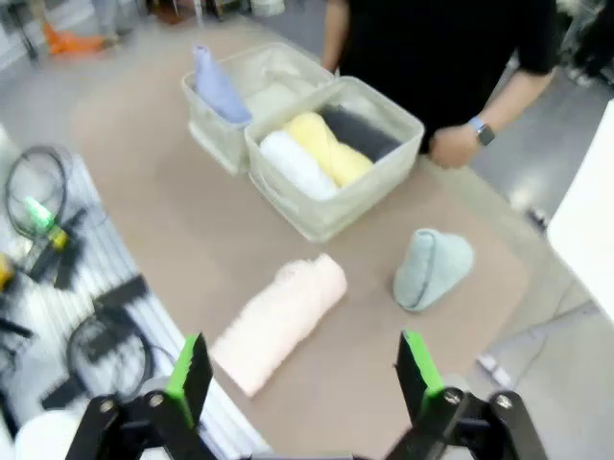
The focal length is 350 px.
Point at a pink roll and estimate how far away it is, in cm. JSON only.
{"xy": [279, 321], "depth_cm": 49.5}
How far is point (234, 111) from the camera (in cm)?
68.1
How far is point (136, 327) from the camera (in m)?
0.67
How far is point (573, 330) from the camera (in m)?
1.51
